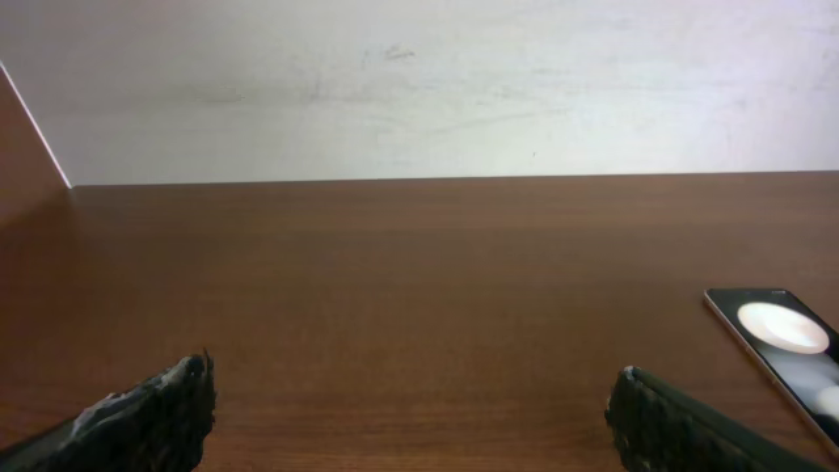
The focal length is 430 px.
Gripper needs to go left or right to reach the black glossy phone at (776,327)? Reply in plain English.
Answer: To reach the black glossy phone at (776,327), the hand has to go right.
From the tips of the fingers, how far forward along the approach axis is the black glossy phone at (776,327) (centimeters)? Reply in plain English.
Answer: The fingertips would come level with the black glossy phone at (776,327) after a forward move of 19.7 centimeters.
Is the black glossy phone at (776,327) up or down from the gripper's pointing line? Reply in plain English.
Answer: In the tool frame, the vertical direction toward the black glossy phone at (776,327) is down.
